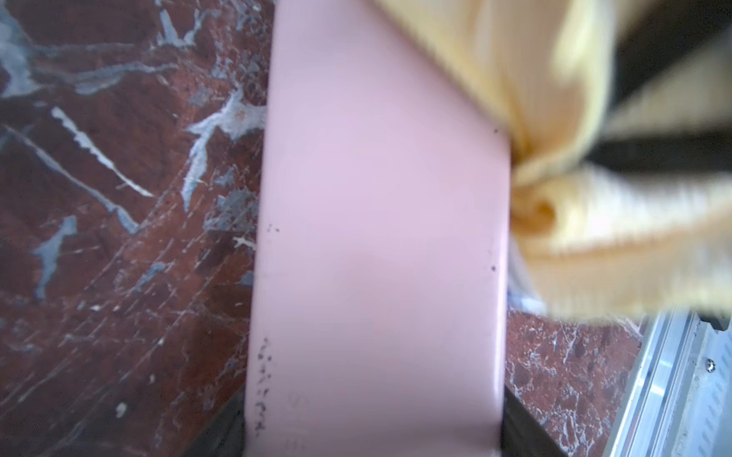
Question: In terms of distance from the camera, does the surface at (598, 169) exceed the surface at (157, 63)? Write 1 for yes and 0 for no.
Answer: 0

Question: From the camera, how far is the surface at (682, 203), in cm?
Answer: 6cm.

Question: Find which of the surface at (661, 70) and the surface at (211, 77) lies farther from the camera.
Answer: I think the surface at (211, 77).

